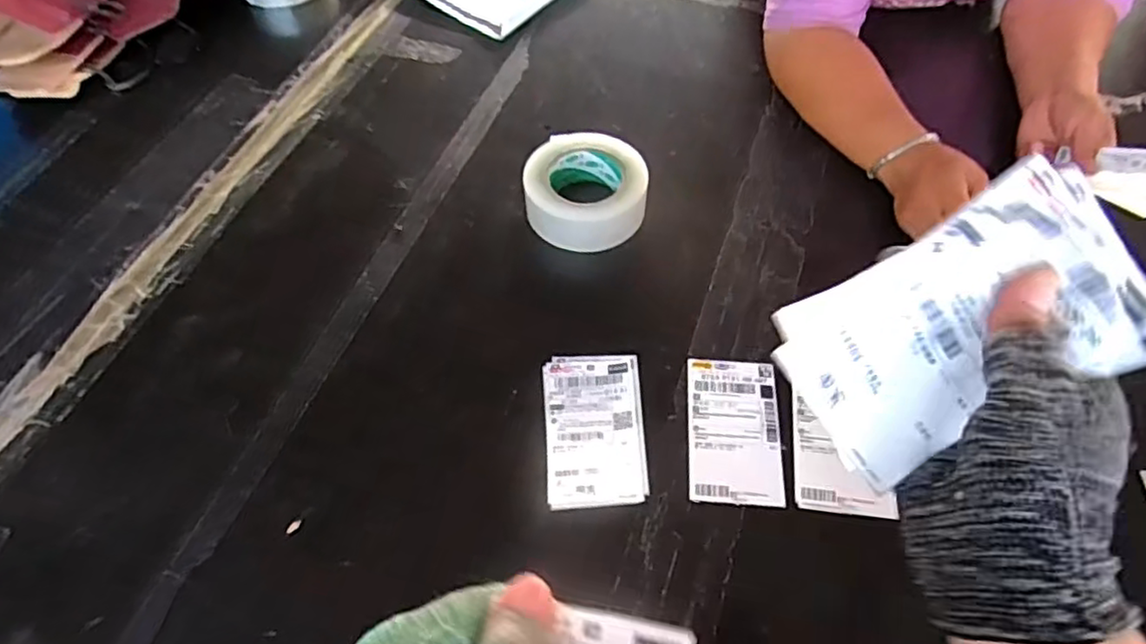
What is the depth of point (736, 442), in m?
0.59
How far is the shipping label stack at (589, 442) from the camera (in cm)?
59.4
